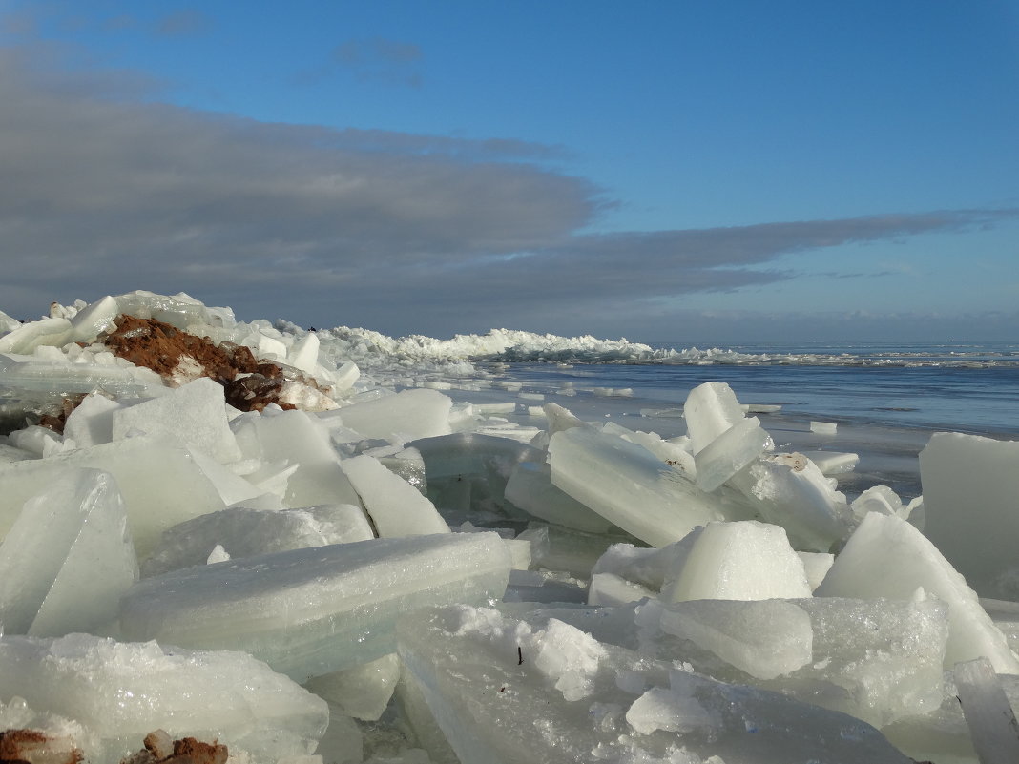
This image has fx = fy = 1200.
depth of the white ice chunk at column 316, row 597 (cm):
254
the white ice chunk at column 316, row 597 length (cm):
85
